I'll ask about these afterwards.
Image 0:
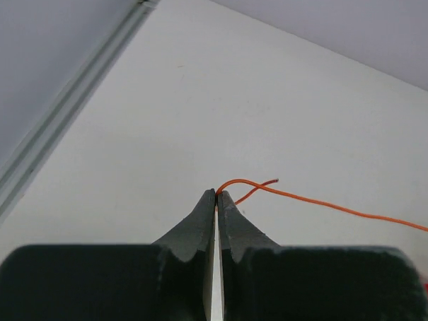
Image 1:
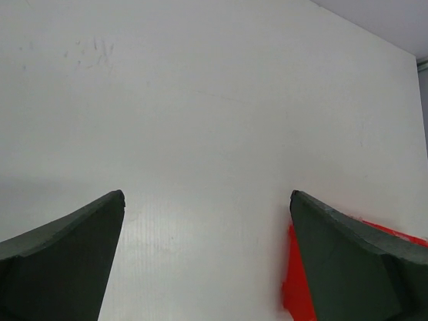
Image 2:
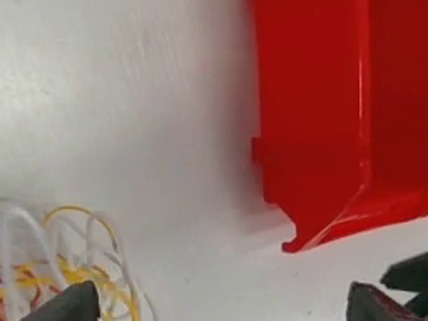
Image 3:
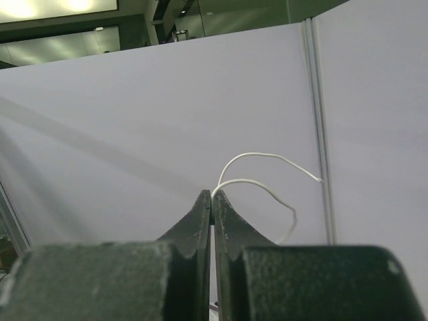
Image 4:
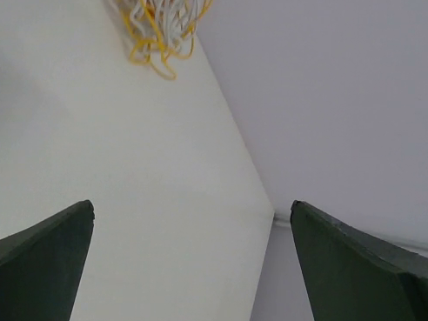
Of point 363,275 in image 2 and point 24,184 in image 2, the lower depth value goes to point 24,184 in image 2.
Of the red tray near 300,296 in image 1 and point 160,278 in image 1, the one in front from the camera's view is point 160,278 in image 1.
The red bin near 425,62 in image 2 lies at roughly 407mm from the camera.
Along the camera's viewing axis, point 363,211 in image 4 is 743mm out.
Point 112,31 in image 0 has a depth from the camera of 547mm.
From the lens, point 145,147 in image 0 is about 429mm away.
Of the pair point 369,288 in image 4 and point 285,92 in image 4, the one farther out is point 285,92 in image 4.
